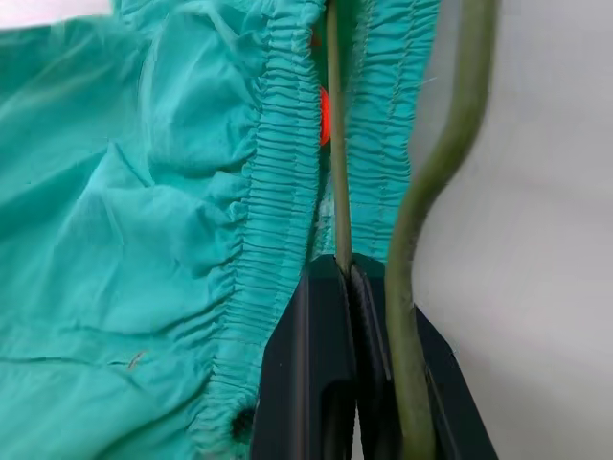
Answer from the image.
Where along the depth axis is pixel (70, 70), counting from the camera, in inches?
7.8 inches
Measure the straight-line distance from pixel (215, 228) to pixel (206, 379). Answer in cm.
4.1 centimeters
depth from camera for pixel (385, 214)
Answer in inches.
4.1 inches
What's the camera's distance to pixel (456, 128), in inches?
2.4 inches
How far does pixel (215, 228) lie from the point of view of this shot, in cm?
10.9 centimeters
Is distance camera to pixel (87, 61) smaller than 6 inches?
no
